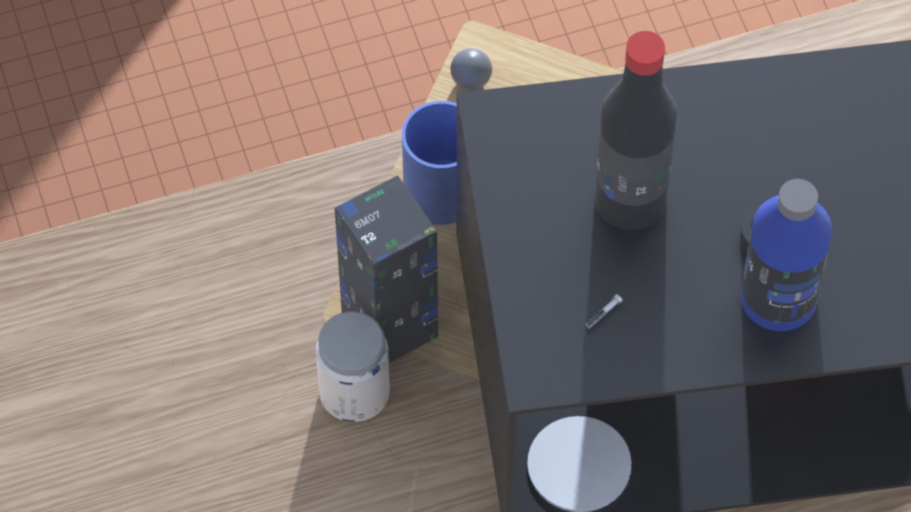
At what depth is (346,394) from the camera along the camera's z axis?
269.7cm

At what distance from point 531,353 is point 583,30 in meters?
1.338

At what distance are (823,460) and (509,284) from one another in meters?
0.372

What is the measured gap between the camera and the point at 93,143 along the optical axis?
3.713m

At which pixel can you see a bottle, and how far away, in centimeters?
(786,258), 241.4 centimeters

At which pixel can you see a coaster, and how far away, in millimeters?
(579, 464), 2719 millimeters

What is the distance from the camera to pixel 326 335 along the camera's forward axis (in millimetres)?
2676

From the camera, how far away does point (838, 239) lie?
2558 mm

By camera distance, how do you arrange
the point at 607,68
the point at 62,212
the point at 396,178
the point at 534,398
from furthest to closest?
the point at 62,212 > the point at 607,68 > the point at 396,178 > the point at 534,398

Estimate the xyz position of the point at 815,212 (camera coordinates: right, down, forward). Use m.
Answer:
(0.280, -0.033, 2.405)

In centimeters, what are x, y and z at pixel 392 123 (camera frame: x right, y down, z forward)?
(-7.6, -16.0, 372.6)

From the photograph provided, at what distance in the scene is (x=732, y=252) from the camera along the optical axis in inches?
100.47

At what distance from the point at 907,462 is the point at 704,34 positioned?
1.162 metres

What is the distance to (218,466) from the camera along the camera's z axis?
8.952 ft

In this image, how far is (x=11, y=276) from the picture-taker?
282.2 cm

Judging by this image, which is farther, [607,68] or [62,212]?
[62,212]

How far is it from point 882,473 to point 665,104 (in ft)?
1.553

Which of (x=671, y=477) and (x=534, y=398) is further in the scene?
(x=671, y=477)

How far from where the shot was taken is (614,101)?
95.80 inches
